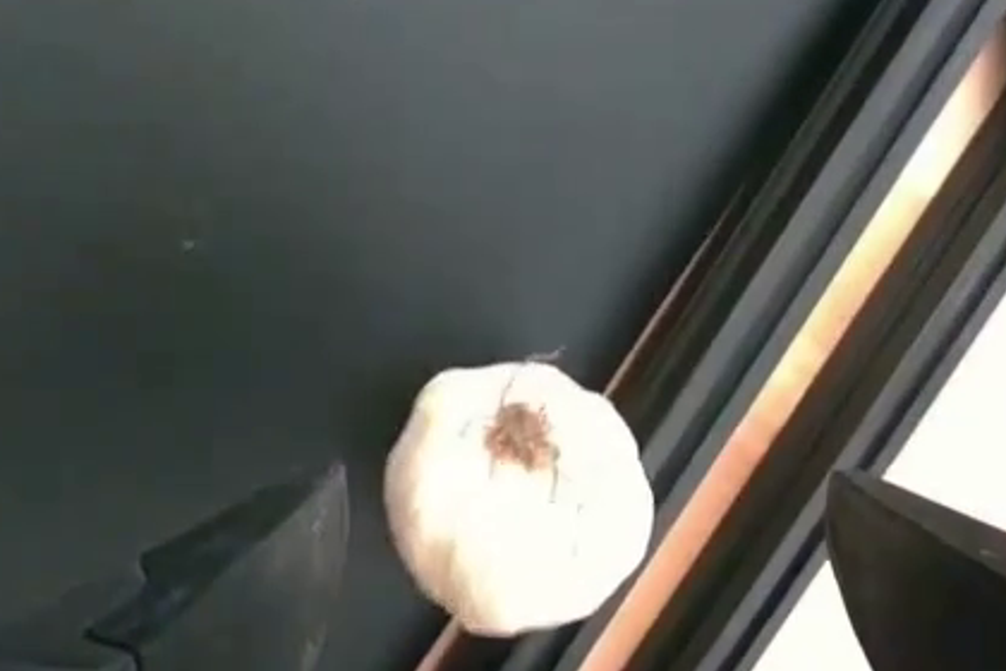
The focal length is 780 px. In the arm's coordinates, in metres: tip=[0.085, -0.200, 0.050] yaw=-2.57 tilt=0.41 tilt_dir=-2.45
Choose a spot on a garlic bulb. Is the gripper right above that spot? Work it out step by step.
Garlic bulb: pixel (520, 497)
Going straight down, the gripper lands at: (551, 453)
Gap right in the image ≈ -0.005 m
Gap up in the image ≈ -0.008 m
Image right, in the arm's axes = (cos(yaw), sin(yaw)) = (cos(-2.57), sin(-2.57)) = (-0.841, -0.541)
Image up, in the arm's axes = (-sin(yaw), cos(yaw)) = (0.541, -0.841)
Move = gap right × image right + gap up × image up = -0.005 × (-0.841, -0.541) + (-0.008) × (0.541, -0.841) = (0.000, 0.009) m
Goal = tip + move = (0.085, -0.200) + (0.000, 0.009) = (0.085, -0.191) m
Distance to move = √(0.000² + 0.009²) = 0.009 m
Lined up (within 0.02 m)? 0.009 < 0.02, so yes
